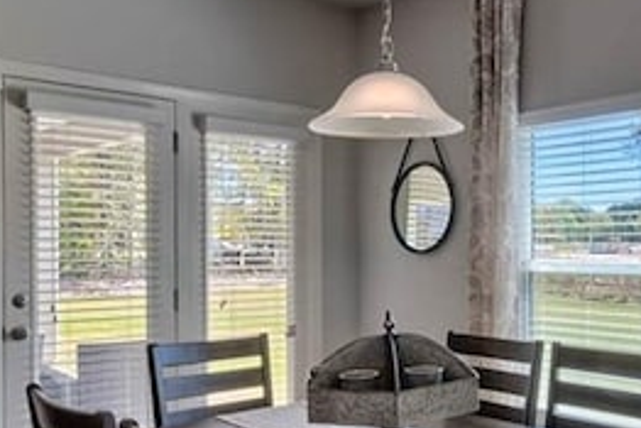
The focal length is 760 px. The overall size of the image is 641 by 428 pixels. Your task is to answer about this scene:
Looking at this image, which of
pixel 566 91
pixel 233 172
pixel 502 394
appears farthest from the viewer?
pixel 233 172

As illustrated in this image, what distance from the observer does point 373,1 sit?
4.55m

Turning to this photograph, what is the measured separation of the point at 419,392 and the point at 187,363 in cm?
106

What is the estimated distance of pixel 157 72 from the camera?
3.99 meters

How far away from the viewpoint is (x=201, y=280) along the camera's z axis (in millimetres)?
4087

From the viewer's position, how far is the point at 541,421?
261cm

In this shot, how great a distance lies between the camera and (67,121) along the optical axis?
12.3 ft

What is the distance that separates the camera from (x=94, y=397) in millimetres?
3726

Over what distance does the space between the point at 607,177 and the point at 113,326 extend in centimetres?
240

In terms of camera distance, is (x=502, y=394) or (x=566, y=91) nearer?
(x=502, y=394)

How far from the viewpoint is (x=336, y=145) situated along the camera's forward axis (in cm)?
465

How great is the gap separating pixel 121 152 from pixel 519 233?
195cm

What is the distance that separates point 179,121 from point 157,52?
0.34 metres

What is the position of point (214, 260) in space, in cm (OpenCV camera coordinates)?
(-53, 25, 415)

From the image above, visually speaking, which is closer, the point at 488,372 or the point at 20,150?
the point at 488,372

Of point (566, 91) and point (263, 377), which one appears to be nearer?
point (263, 377)

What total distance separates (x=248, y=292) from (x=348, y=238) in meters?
0.74

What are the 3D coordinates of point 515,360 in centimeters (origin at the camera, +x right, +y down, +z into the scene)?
(66, 50, 248)

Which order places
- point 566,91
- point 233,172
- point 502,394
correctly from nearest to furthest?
point 502,394
point 566,91
point 233,172

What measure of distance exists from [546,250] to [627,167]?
58 cm

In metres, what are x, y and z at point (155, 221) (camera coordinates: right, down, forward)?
(-0.78, 0.05, 3.95)

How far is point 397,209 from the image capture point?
434 cm

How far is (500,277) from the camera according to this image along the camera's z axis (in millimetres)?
3547
